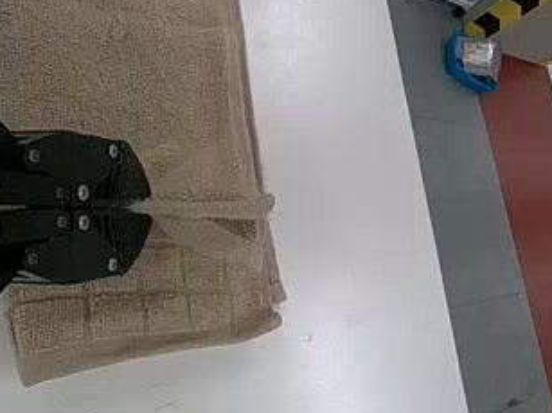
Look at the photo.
How far away from the viewer does the point at [148, 316] sit?
[A] 242 mm [B] 142 mm
-> [A]
quick q: the point at [367, 388] under 600 mm from the cam?
[A] Yes [B] No
-> [A]
what depth is the point at [324, 47] at
[A] 92 mm [B] 370 mm [C] 146 mm [D] 233 mm
-> [B]
Work out how far the point at [522, 293] is from the camera's viewpoint.
[A] 1146 mm [B] 1784 mm
-> [B]
Could you estimate how far the point at [261, 171] is from the camera?
[A] 145 mm [B] 306 mm
-> [B]
What's the range from the camera to the point at [310, 212]?
[A] 576 mm [B] 322 mm
-> [B]
